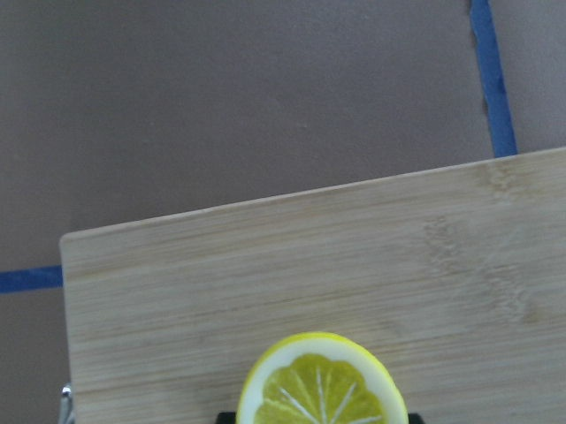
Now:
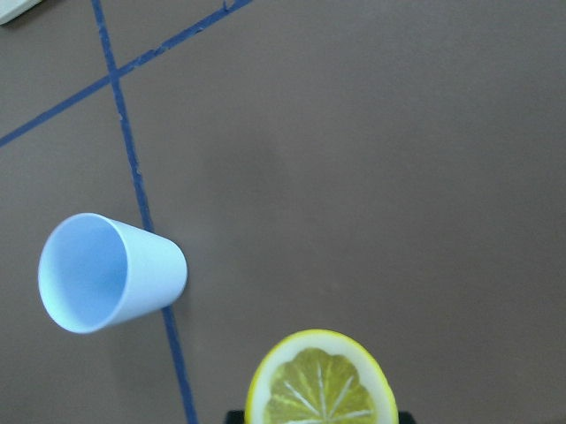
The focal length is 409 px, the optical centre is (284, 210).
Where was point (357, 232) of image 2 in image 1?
out of view
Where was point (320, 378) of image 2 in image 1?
moved
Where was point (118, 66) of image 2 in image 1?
out of view
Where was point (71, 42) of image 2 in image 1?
out of view
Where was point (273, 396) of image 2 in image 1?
moved
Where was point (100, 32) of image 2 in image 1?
out of view
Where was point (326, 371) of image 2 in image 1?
moved
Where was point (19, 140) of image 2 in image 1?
out of view
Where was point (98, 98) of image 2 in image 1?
out of view
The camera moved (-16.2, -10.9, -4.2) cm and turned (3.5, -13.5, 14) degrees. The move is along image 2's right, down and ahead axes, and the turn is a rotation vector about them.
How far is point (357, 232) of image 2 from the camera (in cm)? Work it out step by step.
Match in image 1: out of view, so can't triangulate
Estimated depth ≈ 29.4 cm
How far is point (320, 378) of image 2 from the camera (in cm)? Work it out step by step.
Match in image 1: it moved, so can't triangulate
Estimated depth ≈ 12.8 cm
